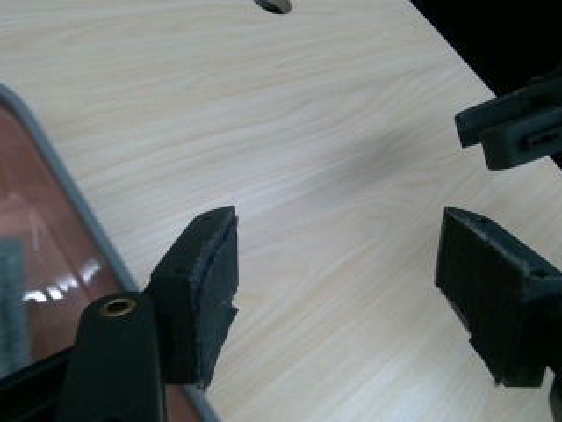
Relative to the camera, is pixel 473,87 nearer than pixel 301,164? no
Relative to the camera, is the bin wall at pixel 65,189 nearer than pixel 208,257? no
Relative to the camera, is pixel 436,48 nearer than pixel 325,396? no
